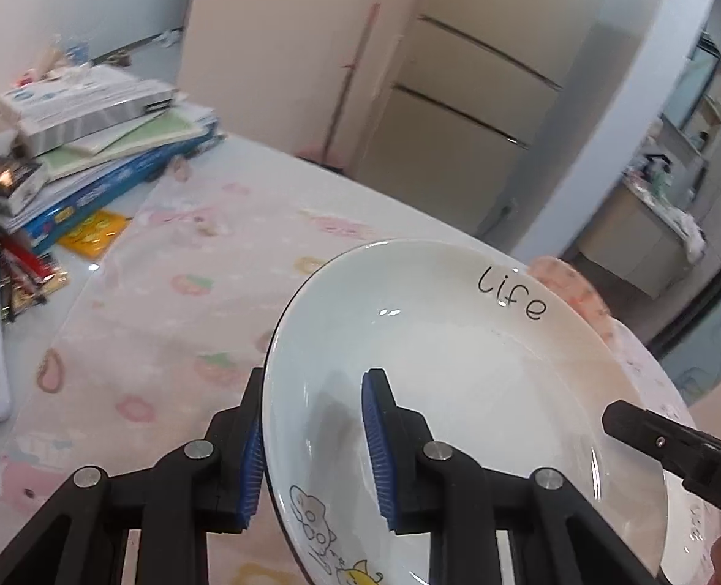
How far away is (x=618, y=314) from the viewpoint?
6.862 feet

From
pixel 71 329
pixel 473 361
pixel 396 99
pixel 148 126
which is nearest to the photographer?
pixel 473 361

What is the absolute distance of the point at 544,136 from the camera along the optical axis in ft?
4.771

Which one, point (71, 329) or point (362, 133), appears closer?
point (71, 329)

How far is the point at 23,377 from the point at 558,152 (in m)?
1.702

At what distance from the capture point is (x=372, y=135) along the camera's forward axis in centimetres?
116.3

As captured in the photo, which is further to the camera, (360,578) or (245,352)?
(245,352)

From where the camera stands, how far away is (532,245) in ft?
4.979

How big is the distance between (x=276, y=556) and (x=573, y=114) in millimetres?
1683

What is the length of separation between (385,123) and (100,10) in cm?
249.8

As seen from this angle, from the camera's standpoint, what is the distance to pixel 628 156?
45.67 inches

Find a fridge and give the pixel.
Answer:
(495, 69)

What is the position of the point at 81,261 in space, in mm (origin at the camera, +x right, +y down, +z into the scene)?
(-221, -24, 240)

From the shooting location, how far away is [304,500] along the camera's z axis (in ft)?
0.294

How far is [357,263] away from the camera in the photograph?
15.1cm

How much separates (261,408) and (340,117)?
1460mm

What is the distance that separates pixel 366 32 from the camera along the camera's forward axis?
1109 millimetres

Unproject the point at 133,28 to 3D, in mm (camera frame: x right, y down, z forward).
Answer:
(-1858, -2268, 2175)
